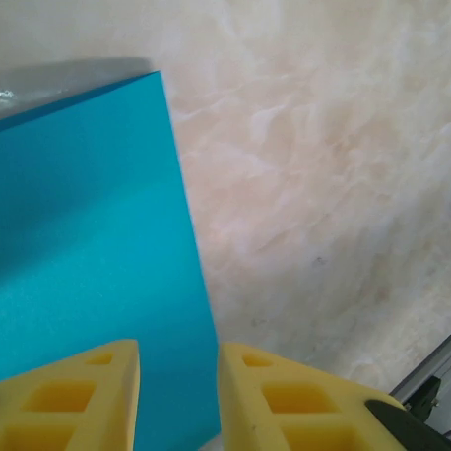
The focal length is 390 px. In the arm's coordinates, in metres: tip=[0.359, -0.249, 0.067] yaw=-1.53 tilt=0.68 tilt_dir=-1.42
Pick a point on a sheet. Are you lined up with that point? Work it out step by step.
Sheet: at (45, 245)
Where the gripper would land, going straight down: (85, 275)
Offset right in the image ≈ -0.012 m
Offset up in the image ≈ 0.015 m
Image right, in the arm's axes = (cos(yaw), sin(yaw)) = (cos(-1.53), sin(-1.53)) = (0.041, -0.999)
Image up, in the arm's axes = (-sin(yaw), cos(yaw)) = (0.999, 0.041)
Move = offset right * image right + offset up * image up = -0.012 * (0.041, -0.999) + 0.015 * (0.999, 0.041) = (0.014, 0.013) m
New position = tip + move = (0.359, -0.249) + (0.014, 0.013) = (0.373, -0.236) m
Length of the move = sqrt(0.014^2 + 0.013^2) = 0.019 m
Lined up (within 0.02 m)? 0.019 < 0.02, so yes
